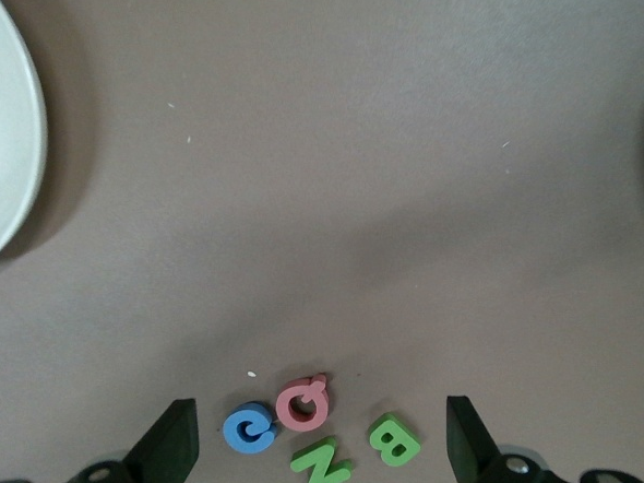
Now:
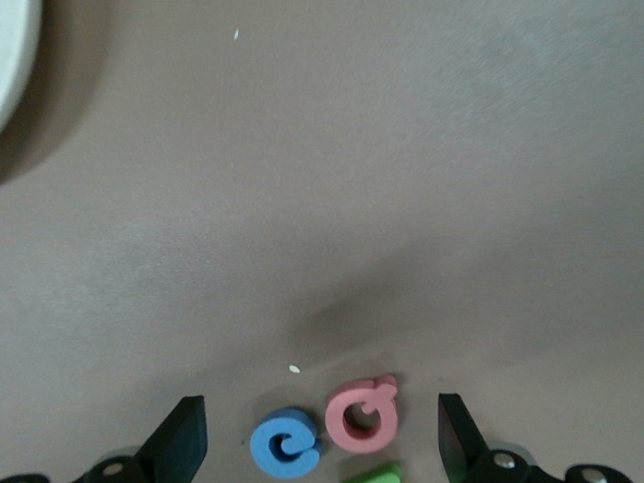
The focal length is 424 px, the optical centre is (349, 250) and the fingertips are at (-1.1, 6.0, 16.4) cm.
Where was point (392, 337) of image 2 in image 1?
[321, 345]
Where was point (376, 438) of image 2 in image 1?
[313, 420]
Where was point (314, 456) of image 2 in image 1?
[270, 436]
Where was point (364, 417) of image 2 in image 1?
[304, 405]
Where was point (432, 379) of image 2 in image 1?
[353, 375]
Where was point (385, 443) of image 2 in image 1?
[320, 423]
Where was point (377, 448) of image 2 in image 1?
[315, 427]
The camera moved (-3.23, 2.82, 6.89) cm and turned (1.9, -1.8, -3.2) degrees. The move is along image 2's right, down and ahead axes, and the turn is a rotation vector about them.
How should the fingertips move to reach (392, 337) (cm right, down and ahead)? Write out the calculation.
Match in image 1: (321, 345)
Lens distortion: small
With the camera's turn undone = (321, 345) rotated by (-1.9, 1.8, 3.2) degrees = (328, 358)
Shift in x = 328 - 392 = -64 px
Pixels from centre = 328 - 349 = -21 px
Depth = (focal length * move right - pixels from centre * move ahead) / shift = (424 * (-3.23) - (-21) * 6.89) / (-64) = (-1369.52 - (-144.69)) / (-64) = -1224.83 / (-64) = 19.1 cm
Right of the camera = (x - centre x) * depth / focal length = (392 - 349) * 19.1 / 424 = 1.9 cm
Down from the camera = (y - centre y) * depth / focal length = (337 - 250) * 19.1 / 424 = 3.9 cm
Offset = (right, down, depth) - fingertips = (1.9, 3.9, 19.1) - (-1.1, 6.0, 16.4) = (3.0, -2.1, 2.7) cm
Between the fingers? no
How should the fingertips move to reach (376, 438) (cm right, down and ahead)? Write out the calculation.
Match in image 1: (313, 420)
Lens distortion: small
With the camera's turn undone = (313, 420) rotated by (-1.9, 1.8, 3.2) degrees = (316, 434)
Shift in x = 316 - 376 = -60 px
Pixels from centre = 316 - 349 = -33 px
Depth = (focal length * move right - pixels from centre * move ahead) / shift = (424 * (-3.23) - (-33) * 6.89) / (-60) = (-1369.52 - (-227.37)) / (-60) = -1142.15 / (-60) = 19.0 cm
Right of the camera = (x - centre x) * depth / focal length = (376 - 349) * 19.0 / 424 = 1.2 cm
Down from the camera = (y - centre y) * depth / focal length = (438 - 250) * 19.0 / 424 = 8.4 cm
Offset = (right, down, depth) - fingertips = (1.2, 8.4, 19.0) - (-1.1, 6.0, 16.4) = (2.3, 2.4, 2.6) cm
Between the fingers? no
